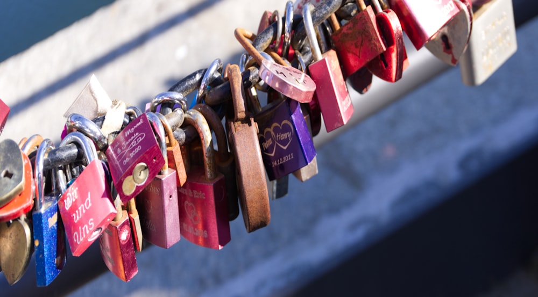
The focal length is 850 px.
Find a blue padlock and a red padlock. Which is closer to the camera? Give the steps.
Blue padlock: at (47, 224), depth ≈ 37.6 cm
Red padlock: at (204, 194), depth ≈ 42.8 cm
Depths: 37.6 < 42.8
Answer: blue padlock
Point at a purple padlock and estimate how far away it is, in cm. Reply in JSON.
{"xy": [134, 158], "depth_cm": 37.2}
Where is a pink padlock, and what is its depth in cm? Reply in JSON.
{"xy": [86, 199], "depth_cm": 37.2}
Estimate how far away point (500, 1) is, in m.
0.574
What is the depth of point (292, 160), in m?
0.439
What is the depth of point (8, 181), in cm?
35.4
